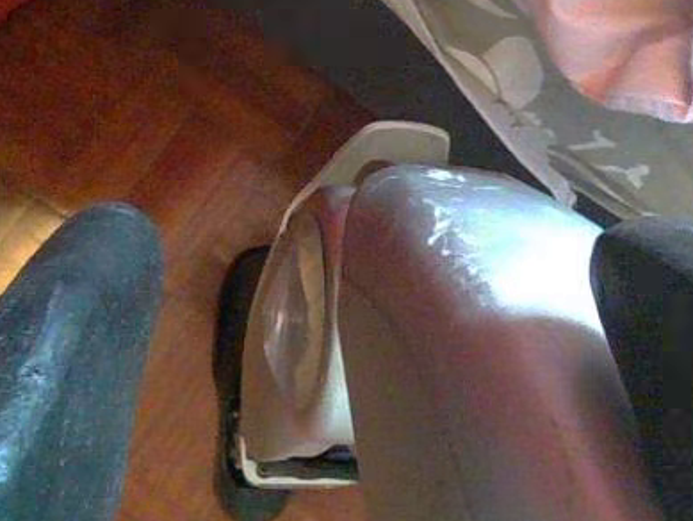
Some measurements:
- what depth is point (597, 364) at
Give it in cm. Reply in plain English.
- 10.0 centimeters or so.
- depth check: point (32, 43) vs point (84, 352), which is farther
Reply in plain English.
- Point (32, 43) is the more distant one.
- Compare the depth of point (79, 343) and point (668, 170); which is closer to the camera? Reply in plain English.
- Point (79, 343) is the nearer one.
- Let me check the distance from point (32, 43) to point (84, 352). Give it in cm. Reply in plain English.
- Just about 55.4 centimeters.
- i need the depth for point (72, 445)
Give it in cm. Reply in plain English.
- Estimated at 6.4 centimeters.
- From the camera, how far is point (638, 18)? Give it in cm. Reply in plain English.
- The depth is 19.6 centimeters.
